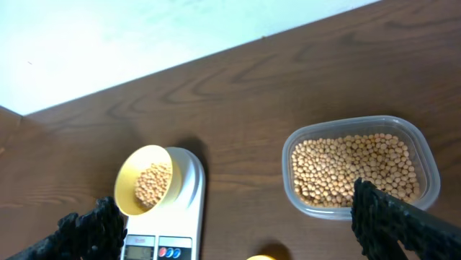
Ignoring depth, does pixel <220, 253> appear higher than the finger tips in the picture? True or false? false
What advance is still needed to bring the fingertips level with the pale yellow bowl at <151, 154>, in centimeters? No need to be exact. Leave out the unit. 29
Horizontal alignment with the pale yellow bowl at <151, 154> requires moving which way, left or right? left
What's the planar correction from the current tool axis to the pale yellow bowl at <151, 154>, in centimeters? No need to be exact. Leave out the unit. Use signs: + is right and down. [-14, 14]
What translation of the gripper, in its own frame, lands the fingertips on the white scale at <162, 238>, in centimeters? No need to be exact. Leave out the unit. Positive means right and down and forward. [-11, 26, 20]
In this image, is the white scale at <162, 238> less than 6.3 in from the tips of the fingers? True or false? false
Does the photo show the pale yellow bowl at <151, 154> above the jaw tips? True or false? true
